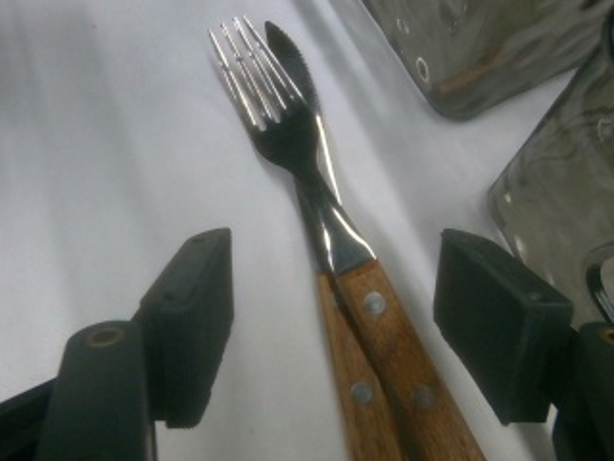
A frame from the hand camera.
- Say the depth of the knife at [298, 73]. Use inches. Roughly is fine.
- Estimated at 6 inches.
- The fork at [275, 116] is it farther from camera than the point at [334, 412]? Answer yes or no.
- yes
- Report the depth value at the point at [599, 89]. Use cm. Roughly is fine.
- Estimated at 7 centimetres.
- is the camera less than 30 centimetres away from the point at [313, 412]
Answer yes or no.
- yes
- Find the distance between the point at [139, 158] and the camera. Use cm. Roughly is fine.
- 16 centimetres or so.
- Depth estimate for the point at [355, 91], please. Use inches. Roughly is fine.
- Roughly 6 inches.
